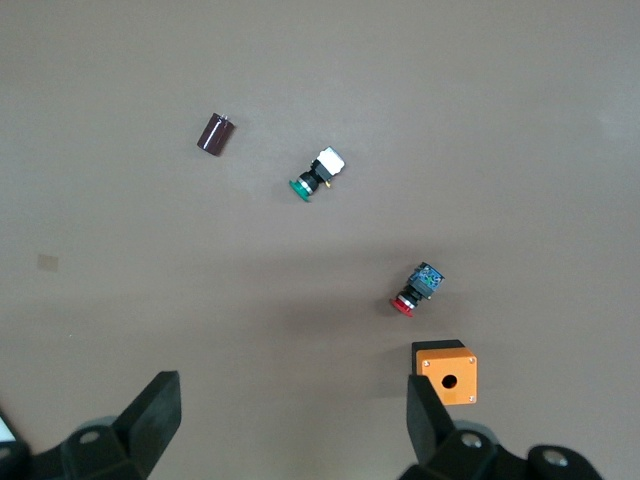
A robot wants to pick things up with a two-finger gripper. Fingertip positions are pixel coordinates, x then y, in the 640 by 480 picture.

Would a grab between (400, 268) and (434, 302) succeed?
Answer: Yes

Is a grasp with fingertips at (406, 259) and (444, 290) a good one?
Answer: Yes

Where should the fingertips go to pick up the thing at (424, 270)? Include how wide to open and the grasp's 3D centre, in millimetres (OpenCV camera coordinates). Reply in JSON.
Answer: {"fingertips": [[400, 277], [431, 298]], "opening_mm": 58, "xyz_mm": [140, 69, 578]}

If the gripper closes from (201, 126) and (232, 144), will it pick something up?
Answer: Yes

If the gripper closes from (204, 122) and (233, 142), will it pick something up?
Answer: Yes

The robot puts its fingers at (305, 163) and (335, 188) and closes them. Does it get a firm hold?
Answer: Yes

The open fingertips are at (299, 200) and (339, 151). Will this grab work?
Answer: Yes

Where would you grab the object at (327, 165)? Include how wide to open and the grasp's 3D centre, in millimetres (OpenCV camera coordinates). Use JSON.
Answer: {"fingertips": [[304, 161], [333, 192]], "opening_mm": 60, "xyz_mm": [-5, -92, 552]}

